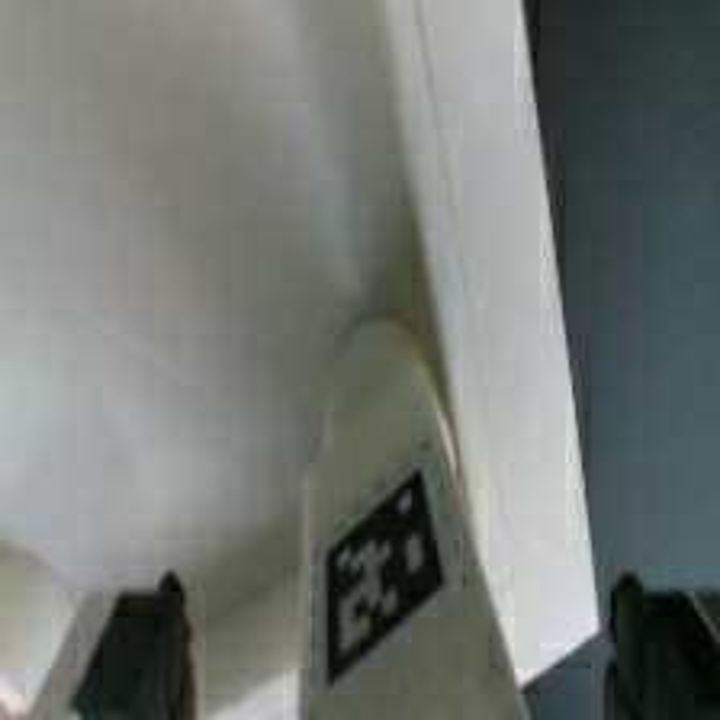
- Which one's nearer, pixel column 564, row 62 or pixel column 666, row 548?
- That would be pixel column 564, row 62.
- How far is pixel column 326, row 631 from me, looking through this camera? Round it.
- 0.09 m, roughly.
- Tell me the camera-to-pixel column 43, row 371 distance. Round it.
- It's 0.14 m away.
